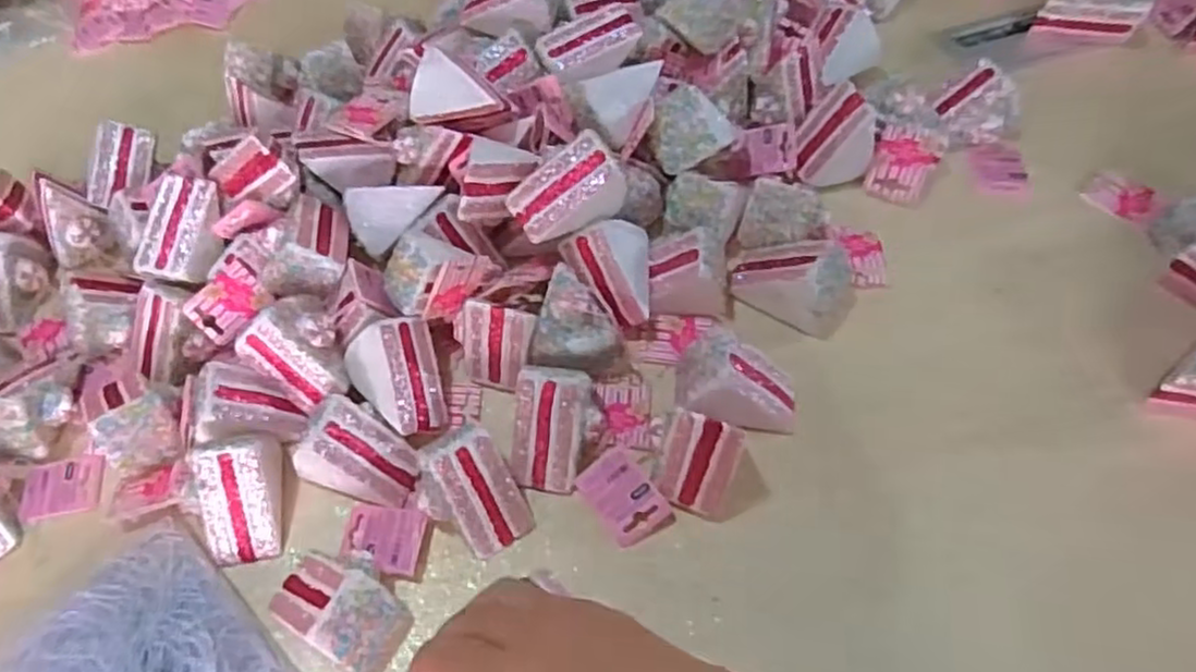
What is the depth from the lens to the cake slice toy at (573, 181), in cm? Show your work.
Edge pixels: (521, 230), (619, 159)
Actual size across the line of sight: about 9.6 cm
Apparent size = sqrt((619 - 521)^2 + (230 - 159)^2) = 121 px
Focal length: about 750 px
Distance from the camera = focal length * actual size / apparent size = 750 * 9.6 / 121 = 59.5 cm
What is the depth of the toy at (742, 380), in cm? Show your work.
Edge pixels: (677, 365), (796, 407)
Actual size across the line of sight: about 9.5 cm
Apparent size = sqrt((796 - 677)^2 + (407 - 365)^2) = 126 px
Distance from the camera = focal length * actual size / apparent size = 750 * 9.5 / 126 = 56.5 cm
